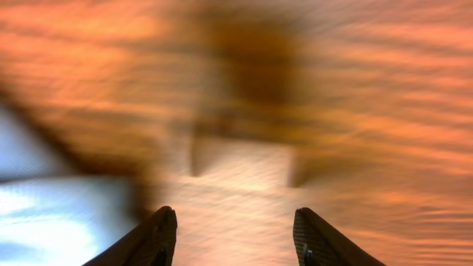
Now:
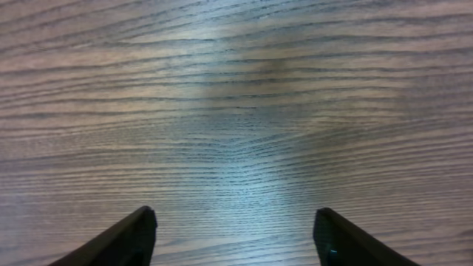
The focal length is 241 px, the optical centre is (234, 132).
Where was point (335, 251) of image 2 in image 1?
on the gripper
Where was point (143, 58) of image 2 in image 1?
[347, 58]
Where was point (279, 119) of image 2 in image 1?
out of view
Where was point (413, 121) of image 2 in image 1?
out of view
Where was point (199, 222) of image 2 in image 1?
out of view
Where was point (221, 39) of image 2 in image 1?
out of view
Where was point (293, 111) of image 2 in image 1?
out of view
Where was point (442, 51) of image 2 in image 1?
out of view
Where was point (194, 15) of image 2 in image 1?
out of view
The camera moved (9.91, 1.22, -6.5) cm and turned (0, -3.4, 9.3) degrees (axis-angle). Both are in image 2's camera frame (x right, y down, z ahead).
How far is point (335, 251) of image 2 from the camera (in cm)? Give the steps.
In image 1: it moves with the camera, so can't triangulate
Depth ≈ 7.6 cm
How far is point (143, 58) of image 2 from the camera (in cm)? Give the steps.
In image 1: (347, 58)
Lens distortion: small
Corrected for the turn = (347, 58) rotated by (0, 3.4, -9.3) degrees = (351, 37)
Disparity in x = 351 − 143 = 208 px
Pixels from centre = 351 − 234 = 117 px
Depth = (focal length × move right − pixels from centre × move ahead) ÷ disparity = (241 × 9.91 − 117 × (-6.5)) ÷ 208 = (2388.31 − (-760.5)) ÷ 208 = 3148.81 ÷ 208 = 15.1 cm
